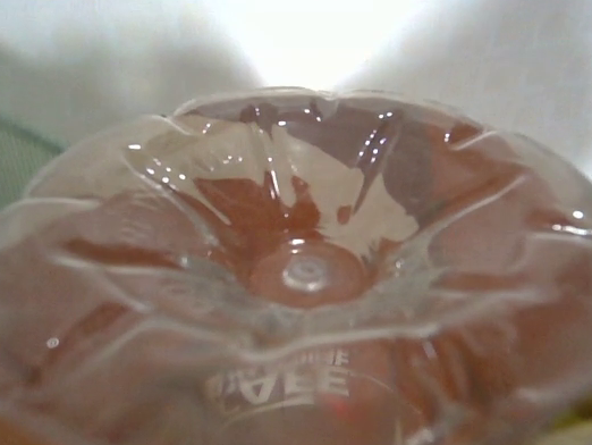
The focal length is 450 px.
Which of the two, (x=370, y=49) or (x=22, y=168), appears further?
(x=370, y=49)

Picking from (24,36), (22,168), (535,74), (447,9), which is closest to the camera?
(22,168)

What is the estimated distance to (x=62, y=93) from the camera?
0.364 m

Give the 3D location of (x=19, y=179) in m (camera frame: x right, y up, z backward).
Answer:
(-0.189, 0.029, -0.310)

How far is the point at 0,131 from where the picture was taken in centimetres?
30.2

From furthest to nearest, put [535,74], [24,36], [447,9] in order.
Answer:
[535,74]
[447,9]
[24,36]

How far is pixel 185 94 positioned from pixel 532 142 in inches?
14.32

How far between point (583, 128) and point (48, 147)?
53.3cm

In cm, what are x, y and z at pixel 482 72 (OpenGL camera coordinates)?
(18.2, 14.7, -41.9)

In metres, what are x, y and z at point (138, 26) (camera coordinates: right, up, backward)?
(-0.122, 0.152, -0.345)

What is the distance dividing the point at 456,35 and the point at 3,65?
0.376 metres

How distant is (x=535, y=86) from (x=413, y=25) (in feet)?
0.524

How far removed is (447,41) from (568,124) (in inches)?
7.68

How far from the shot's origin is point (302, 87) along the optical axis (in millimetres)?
398

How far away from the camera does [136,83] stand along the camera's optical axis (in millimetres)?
371

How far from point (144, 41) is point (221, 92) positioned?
72mm

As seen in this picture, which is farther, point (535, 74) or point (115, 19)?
point (535, 74)

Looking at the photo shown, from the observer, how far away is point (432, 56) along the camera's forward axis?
400 millimetres

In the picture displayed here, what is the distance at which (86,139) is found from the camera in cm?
39.0

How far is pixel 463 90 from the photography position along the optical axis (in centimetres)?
42.7

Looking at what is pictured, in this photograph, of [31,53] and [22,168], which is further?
[31,53]

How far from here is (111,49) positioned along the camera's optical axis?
0.351 metres

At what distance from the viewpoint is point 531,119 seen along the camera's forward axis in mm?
463
